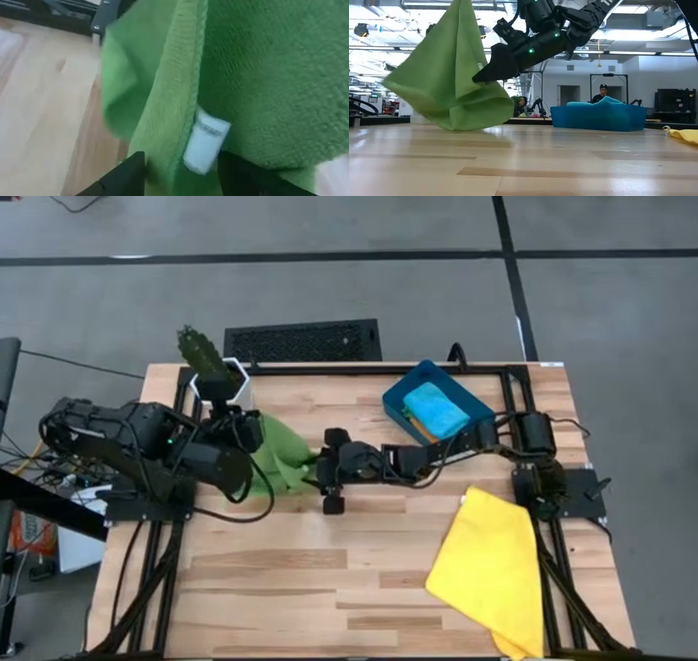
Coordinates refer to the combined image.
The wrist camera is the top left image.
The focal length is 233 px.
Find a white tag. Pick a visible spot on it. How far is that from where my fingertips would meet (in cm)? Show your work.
Where the fingertips would meet: pixel (182, 158), depth ≈ 10.9 cm
White tag: pixel (205, 148), depth ≈ 8.7 cm
Forward = object depth - fingertip depth = 8.7 - 10.9 = -2.2 cm
Right of the fingertips ≈ 0.6 cm
Down from the fingertips ≈ -0.8 cm
Total distance = sqrt(forward^2 + right^2 + down^2) = sqrt((-2.2)^2 + 0.6^2 + (-0.8)^2) = 2.4 cm
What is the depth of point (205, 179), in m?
0.110
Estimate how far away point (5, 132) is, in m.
0.221
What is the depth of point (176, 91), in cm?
9.0
